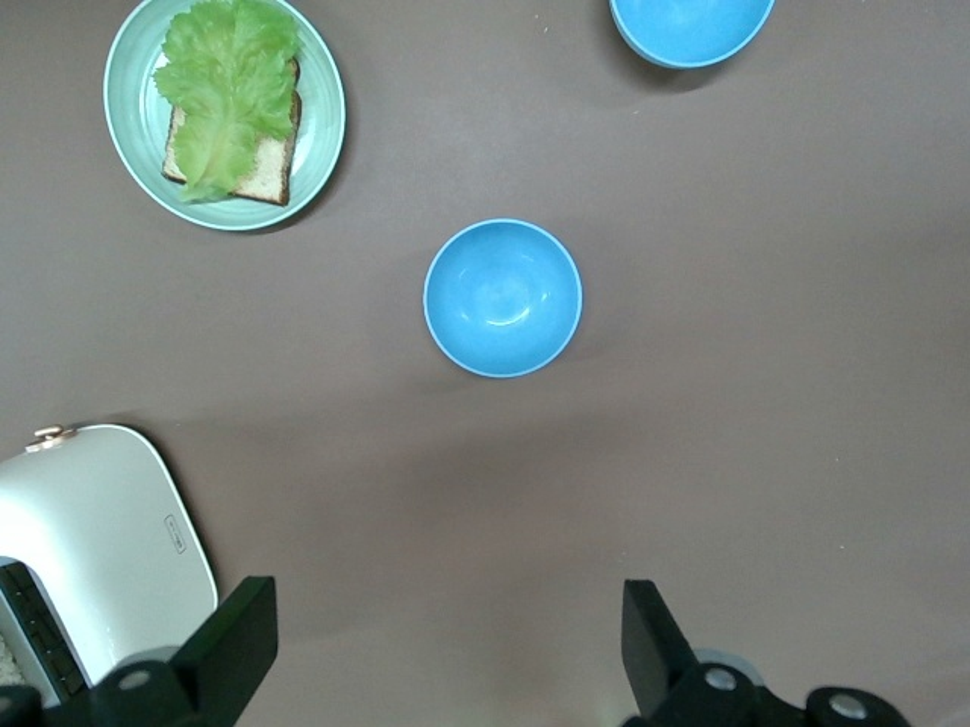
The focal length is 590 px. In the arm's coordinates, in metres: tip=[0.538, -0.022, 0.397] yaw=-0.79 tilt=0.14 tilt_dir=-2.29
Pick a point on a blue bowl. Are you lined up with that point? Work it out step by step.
Blue bowl: pixel (503, 288)
Where the gripper would land: (474, 341)
Gap right in the image ≈ 0.028 m
Gap up in the image ≈ 0.047 m
Image right, in the arm's axes = (cos(yaw), sin(yaw)) = (cos(-0.79), sin(-0.79)) = (0.704, -0.710)
Image up, in the arm's axes = (-sin(yaw), cos(yaw)) = (0.710, 0.704)
Move = gap right · image right + gap up · image up = 0.028 · (0.704, -0.710) + 0.047 · (0.710, 0.704) = (0.053, 0.013) m
Goal = tip + move = (0.538, -0.022) + (0.053, 0.013) = (0.591, -0.009) m
Distance to move = √(0.053² + 0.013²) = 0.055 m
Lined up (within 0.02 m)? 0.055 ≥ 0.02, so no
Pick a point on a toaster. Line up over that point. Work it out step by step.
Toaster: pixel (106, 574)
Where the gripper would land: (474, 341)
Gap right in the image ≈ -0.294 m
Gap up in the image ≈ -0.162 m
Image right, in the arm's axes = (cos(yaw), sin(yaw)) = (cos(-0.79), sin(-0.79)) = (0.704, -0.710)
Image up, in the arm's axes = (-sin(yaw), cos(yaw)) = (0.710, 0.704)
Move = gap right · image right + gap up · image up = -0.294 · (0.704, -0.710) + (-0.162) · (0.710, 0.704) = (-0.322, 0.095) m
Goal = tip + move = (0.538, -0.022) + (-0.322, 0.095) = (0.216, 0.073) m
Distance to move = √((-0.322)² + 0.095²) = 0.336 m
Lined up to begin with (within 0.02 m)? 0.336 ≥ 0.02, so no
